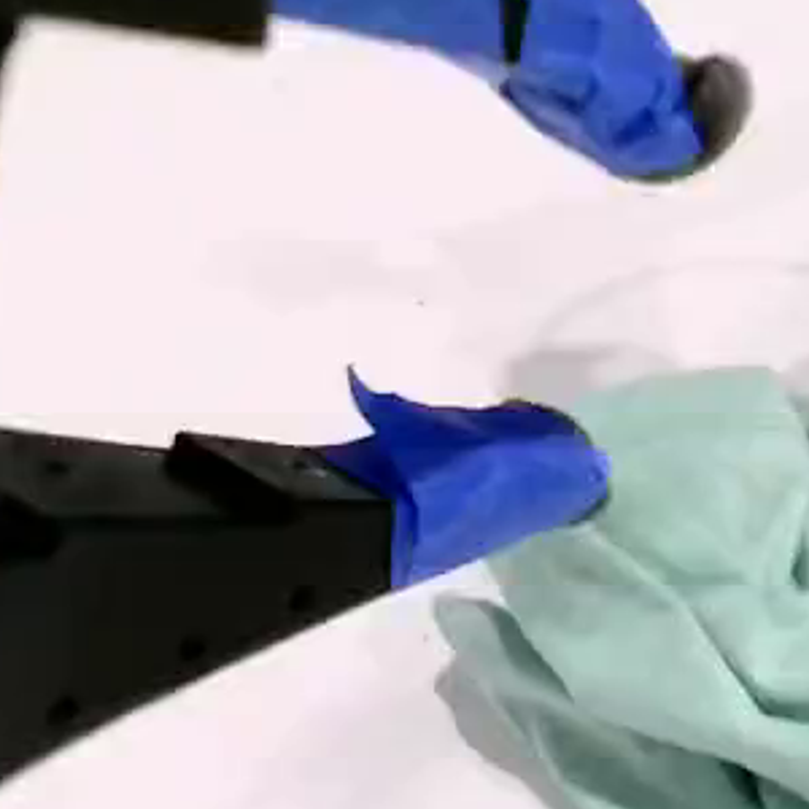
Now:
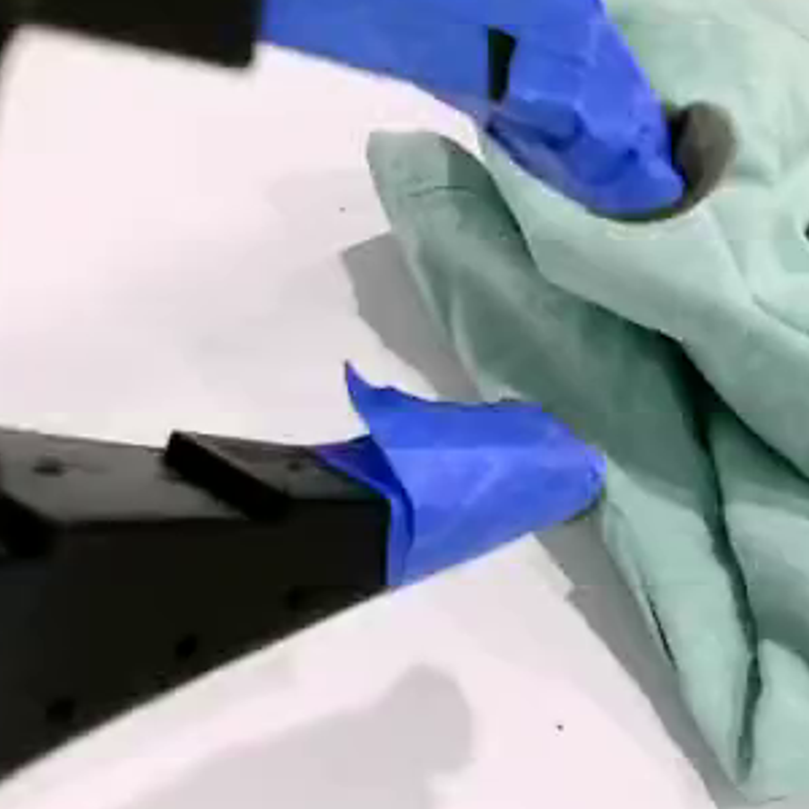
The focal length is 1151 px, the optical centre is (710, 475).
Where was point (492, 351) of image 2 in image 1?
[570, 762]
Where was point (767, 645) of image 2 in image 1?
out of view
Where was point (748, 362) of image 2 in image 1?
[763, 756]
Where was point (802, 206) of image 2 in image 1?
[780, 560]
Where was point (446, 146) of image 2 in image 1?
[494, 604]
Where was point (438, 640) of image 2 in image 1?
out of view
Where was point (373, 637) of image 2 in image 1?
out of view
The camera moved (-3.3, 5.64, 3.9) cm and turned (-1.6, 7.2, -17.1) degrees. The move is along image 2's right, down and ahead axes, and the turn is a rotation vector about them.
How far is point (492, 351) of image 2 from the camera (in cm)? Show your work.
Same point in image 1: (570, 762)
Lens distortion: too large to triangulate
Estimated depth ≈ 16.5 cm
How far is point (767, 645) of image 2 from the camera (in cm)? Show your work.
Same point in image 1: out of view, so can't triangulate
Estimated depth ≈ 14.0 cm
